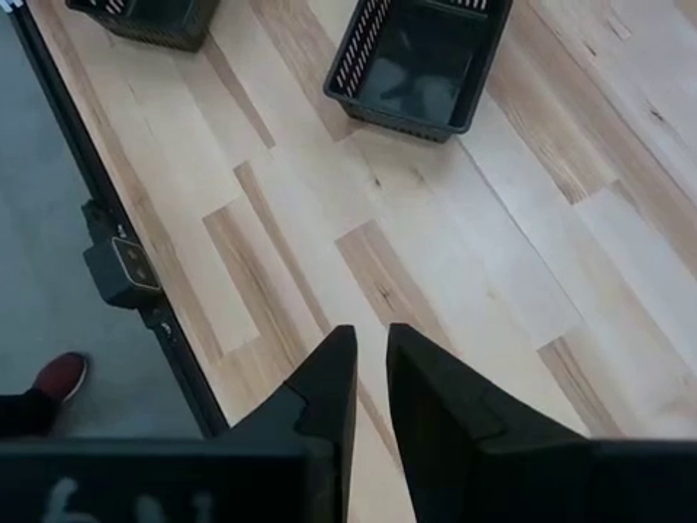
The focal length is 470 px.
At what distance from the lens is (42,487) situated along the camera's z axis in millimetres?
34

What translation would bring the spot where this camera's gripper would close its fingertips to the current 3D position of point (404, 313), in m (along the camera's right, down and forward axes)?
(0.037, 0.021, 0.259)

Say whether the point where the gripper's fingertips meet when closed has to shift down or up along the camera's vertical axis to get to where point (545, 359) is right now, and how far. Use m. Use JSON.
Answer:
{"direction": "down", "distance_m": 0.054}

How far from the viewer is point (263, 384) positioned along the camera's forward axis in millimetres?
363

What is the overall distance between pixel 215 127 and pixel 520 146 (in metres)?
0.258

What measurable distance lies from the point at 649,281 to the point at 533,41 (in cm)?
21.9

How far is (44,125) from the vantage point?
139.0 centimetres

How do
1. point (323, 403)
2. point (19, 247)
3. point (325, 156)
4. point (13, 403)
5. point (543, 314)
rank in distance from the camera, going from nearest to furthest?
point (323, 403), point (543, 314), point (325, 156), point (13, 403), point (19, 247)

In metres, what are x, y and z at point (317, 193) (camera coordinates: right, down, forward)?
(-0.026, -0.056, 0.392)

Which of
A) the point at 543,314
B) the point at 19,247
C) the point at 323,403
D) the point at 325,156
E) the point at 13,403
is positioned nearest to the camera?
the point at 323,403

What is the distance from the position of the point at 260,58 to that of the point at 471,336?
0.982 ft

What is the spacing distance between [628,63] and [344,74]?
0.237m

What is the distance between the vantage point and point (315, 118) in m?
0.406

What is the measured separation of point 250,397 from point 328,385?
1.012 ft

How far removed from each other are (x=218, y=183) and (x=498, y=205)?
232 mm

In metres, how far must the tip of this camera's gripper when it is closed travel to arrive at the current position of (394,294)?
0.264

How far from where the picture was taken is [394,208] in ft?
1.267

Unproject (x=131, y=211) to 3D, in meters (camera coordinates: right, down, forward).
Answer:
(-0.187, -0.043, 0.398)

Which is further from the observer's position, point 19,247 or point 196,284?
point 19,247

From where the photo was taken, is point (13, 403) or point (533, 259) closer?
point (533, 259)

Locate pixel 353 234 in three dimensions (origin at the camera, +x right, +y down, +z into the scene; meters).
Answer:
(0.004, -0.022, 0.383)

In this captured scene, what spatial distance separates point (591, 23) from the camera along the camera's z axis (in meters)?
0.410

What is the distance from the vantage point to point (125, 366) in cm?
122.9

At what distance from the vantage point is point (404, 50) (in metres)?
0.414

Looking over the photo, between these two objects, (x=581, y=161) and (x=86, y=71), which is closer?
(x=581, y=161)

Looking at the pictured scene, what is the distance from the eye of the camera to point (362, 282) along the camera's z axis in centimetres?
37.5

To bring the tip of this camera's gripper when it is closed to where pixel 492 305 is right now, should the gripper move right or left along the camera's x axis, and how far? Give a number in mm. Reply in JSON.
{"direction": "right", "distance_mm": 104}
